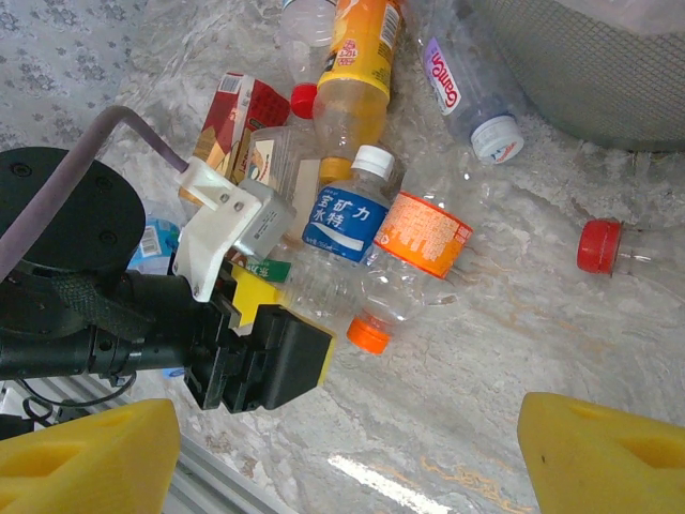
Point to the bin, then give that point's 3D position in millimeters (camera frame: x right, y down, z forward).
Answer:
[599,75], at (126, -90, 204)

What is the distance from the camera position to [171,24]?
25.56 inches

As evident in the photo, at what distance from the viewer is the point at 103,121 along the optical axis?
0.16 m

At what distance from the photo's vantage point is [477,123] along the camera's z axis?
0.919ft

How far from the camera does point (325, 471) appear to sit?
334mm

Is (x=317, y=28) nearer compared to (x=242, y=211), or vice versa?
(x=242, y=211)

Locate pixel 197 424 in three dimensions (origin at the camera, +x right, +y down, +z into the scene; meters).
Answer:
(-0.149, 0.170, 0.424)

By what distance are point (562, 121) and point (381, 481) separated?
284 millimetres

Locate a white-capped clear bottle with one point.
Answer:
(462, 91)

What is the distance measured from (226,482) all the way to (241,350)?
0.22 m

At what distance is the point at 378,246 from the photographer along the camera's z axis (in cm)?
29.2

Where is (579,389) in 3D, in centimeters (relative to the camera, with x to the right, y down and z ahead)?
(14.4, 8.1, 25.3)

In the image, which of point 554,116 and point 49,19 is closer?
point 554,116

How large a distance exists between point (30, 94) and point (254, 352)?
68.3cm

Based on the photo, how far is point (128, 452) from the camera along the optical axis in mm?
74

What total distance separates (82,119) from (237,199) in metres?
0.64

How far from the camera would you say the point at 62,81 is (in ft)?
2.24

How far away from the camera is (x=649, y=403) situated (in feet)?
0.77
